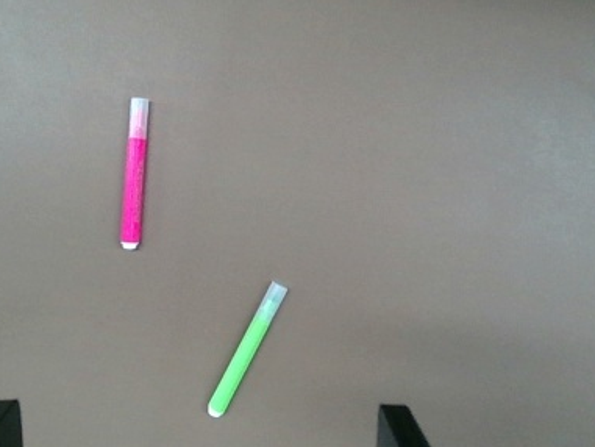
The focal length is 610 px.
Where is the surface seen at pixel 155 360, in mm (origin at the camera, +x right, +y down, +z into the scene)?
(-129, 123, 543)

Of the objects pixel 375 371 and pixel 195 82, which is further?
pixel 375 371

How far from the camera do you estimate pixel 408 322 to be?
0.558 meters

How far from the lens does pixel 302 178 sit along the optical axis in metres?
0.539

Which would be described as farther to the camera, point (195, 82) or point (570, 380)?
point (570, 380)

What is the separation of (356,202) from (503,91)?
16.3 centimetres

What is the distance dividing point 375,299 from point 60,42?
14.26 inches

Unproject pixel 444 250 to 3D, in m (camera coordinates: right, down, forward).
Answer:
(0.130, 0.024, 0.554)

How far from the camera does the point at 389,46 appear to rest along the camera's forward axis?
535 mm

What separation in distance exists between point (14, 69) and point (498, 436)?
54.8cm

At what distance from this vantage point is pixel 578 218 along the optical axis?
56.1cm

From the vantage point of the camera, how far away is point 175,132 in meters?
0.527

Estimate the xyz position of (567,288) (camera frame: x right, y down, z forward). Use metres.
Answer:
(0.242, 0.058, 0.566)

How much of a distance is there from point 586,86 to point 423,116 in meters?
0.147

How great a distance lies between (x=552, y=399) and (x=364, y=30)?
0.373 metres

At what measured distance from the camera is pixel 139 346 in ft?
1.774

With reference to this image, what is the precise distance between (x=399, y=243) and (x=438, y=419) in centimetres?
16.6

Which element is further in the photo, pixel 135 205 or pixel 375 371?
pixel 375 371

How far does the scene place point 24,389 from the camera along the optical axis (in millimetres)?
536

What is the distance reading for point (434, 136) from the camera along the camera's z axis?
1.788 feet

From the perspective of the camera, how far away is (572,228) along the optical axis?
56.2 centimetres
